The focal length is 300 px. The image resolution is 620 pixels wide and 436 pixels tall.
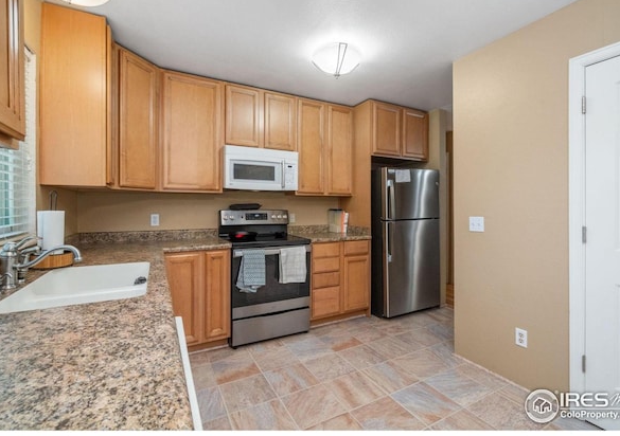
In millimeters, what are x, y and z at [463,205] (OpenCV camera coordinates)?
(1190, -95, 2296)

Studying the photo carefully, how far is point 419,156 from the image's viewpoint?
11.8ft

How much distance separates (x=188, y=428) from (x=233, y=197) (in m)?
2.86

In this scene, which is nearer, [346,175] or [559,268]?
[559,268]

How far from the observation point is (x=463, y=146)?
7.50 ft

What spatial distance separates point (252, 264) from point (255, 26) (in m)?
1.77

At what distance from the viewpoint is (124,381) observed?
59cm

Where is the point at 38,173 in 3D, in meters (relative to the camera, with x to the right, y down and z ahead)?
(-1.57, -0.26, 1.78)

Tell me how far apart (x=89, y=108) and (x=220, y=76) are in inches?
47.3

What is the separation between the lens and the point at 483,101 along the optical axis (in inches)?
84.6

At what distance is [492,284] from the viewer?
212cm

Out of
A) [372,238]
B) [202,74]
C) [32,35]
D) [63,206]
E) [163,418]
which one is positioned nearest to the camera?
[163,418]

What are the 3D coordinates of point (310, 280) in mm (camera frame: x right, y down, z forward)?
(4, 619, 2952)

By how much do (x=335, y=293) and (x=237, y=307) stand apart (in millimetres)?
1016

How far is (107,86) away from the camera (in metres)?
1.91

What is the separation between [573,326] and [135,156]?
10.3ft

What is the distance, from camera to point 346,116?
11.3ft

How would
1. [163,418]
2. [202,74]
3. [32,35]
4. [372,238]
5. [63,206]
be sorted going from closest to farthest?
[163,418] → [32,35] → [63,206] → [202,74] → [372,238]

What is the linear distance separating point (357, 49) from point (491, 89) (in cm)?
100

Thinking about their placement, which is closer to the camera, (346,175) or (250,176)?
(250,176)

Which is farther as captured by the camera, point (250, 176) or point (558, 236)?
point (250, 176)

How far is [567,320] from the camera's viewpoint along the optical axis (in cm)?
172

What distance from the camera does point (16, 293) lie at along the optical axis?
1.17m
